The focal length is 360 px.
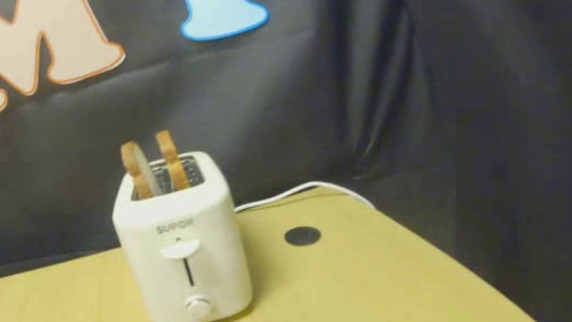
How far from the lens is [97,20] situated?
22.05 inches

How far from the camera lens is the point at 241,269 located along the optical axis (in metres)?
0.359

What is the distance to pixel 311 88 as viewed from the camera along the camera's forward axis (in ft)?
2.271

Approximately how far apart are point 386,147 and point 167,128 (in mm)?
465

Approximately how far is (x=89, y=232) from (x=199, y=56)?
0.462m

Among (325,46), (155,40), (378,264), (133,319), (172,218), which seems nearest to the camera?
(172,218)

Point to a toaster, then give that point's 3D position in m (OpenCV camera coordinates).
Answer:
(182, 255), at (-0.095, 0.101, 0.309)

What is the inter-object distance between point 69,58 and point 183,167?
14.56 inches

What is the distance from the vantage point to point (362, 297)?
1.258 ft

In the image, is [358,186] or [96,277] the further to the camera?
[358,186]

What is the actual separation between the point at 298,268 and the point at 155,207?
0.742 ft

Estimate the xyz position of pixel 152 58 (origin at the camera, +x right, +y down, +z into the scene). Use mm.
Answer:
(-231, -225, 607)

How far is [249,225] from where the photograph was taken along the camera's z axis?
59.5 centimetres

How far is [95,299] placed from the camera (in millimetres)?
408

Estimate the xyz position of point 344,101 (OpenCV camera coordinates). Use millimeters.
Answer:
(129, -138, 721)

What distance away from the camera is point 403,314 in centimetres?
34.5

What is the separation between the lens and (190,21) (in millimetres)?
620
